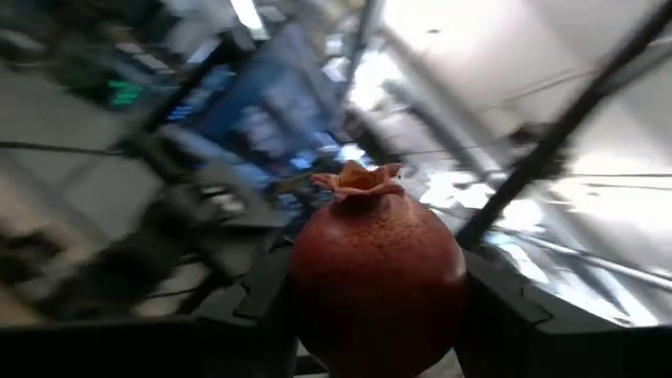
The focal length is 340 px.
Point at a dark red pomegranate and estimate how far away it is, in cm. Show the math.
Location: (379, 272)
Edge pixels: (291, 269), (464, 269)
Span in pixels = 464 - 291 = 173 px
True span: about 4.1 cm
Distance = focal length * true span / span in pixels = 340 * 4.1 / 173 = 8.1 cm
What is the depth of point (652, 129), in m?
2.471
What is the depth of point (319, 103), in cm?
134.0
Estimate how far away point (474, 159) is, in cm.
412.2
